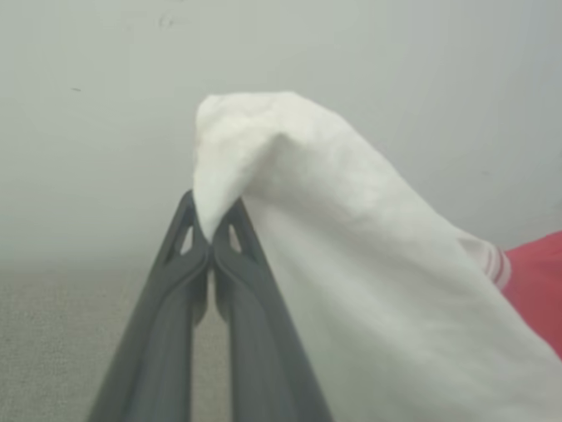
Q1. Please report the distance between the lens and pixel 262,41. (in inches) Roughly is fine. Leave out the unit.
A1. 20

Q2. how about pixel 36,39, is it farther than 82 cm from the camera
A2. no

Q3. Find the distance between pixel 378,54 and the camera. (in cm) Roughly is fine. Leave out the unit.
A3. 57

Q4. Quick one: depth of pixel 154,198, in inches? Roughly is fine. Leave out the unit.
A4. 22

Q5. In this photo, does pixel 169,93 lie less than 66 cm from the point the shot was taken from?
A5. yes

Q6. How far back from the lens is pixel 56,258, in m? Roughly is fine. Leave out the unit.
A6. 0.55

